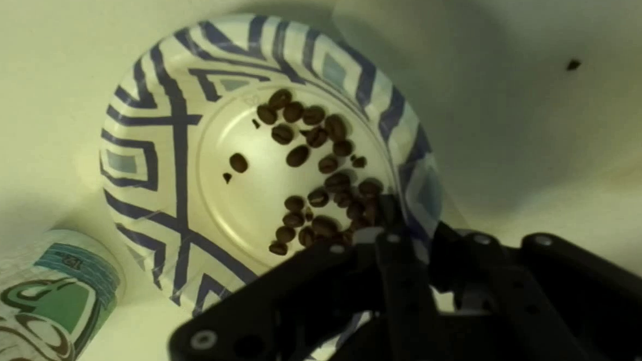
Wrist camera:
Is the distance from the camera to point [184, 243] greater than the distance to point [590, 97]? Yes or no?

Yes

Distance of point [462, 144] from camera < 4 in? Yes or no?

No

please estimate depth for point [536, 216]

Roughly 7 in

